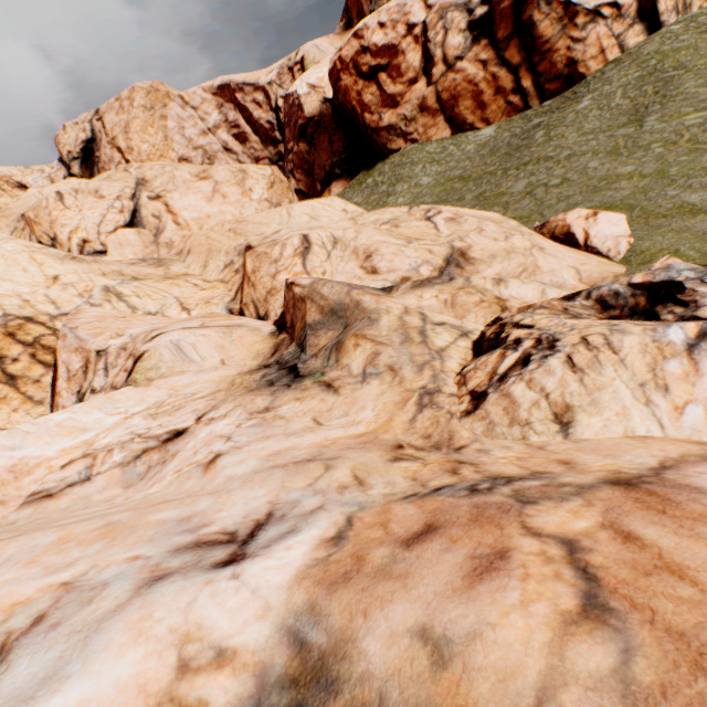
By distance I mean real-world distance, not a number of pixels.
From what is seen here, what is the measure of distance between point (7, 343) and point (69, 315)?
2.17 meters

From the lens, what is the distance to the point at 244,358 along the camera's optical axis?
11.4m

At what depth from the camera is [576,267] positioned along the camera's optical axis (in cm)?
1183

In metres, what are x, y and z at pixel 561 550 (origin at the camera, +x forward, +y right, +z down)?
(2.08, 1.22, 1.16)

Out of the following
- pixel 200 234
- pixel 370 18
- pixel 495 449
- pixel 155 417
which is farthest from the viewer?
pixel 370 18

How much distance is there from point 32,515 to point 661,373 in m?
9.70

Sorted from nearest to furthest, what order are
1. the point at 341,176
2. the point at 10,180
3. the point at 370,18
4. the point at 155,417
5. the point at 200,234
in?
the point at 155,417 → the point at 200,234 → the point at 370,18 → the point at 341,176 → the point at 10,180

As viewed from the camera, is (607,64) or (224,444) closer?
(224,444)

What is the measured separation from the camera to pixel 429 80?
30797 mm

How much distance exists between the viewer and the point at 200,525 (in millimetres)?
3525

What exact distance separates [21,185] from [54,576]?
95559mm

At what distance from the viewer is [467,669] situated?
1.62 m

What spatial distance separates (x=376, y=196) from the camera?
30781mm

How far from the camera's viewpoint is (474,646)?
168 centimetres

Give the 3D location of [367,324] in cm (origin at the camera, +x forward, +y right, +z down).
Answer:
(891, 35, -74)

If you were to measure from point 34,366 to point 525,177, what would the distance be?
25.6m

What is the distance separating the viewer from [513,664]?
1.55 meters

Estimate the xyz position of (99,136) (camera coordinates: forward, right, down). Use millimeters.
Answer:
(63219, -45340, -38820)

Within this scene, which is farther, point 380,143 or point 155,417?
point 380,143

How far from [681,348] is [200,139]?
68.9 m

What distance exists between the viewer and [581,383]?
480 centimetres

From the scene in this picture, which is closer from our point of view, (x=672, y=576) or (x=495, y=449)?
(x=672, y=576)

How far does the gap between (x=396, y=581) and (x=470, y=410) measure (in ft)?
12.5
